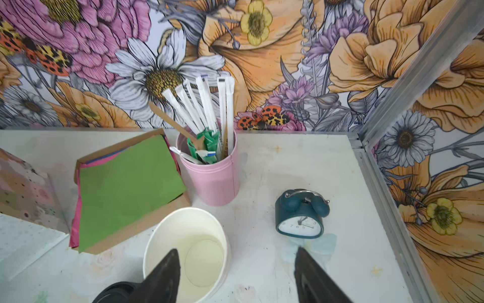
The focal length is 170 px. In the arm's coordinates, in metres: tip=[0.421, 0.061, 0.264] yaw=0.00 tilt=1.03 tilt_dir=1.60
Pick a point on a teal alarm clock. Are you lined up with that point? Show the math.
Teal alarm clock: at (301, 206)
Spot straight below the gripper: (242, 270)
Gap right in the picture ~ 0.106 m
Gap up in the picture ~ 0.086 m
Picture right, in the arm's axes = (cos(yaw), sin(yaw)) = (cos(0.00), sin(0.00)) = (1.000, 0.000)
Picture up, in the arm's axes = (-sin(yaw), cos(yaw)) = (0.000, 1.000)
Move = gap right * picture right + gap up * picture up = 0.106 * (1.000, 0.000) + 0.086 * (0.000, 1.000) = (0.106, 0.086) m
New position = tip + move = (0.421, 0.061) + (0.106, 0.086) = (0.527, 0.147) m
Distance to move = sqrt(0.106**2 + 0.086**2) = 0.136 m
Lined up (within 0.02 m)? 0.136 >= 0.02, so no
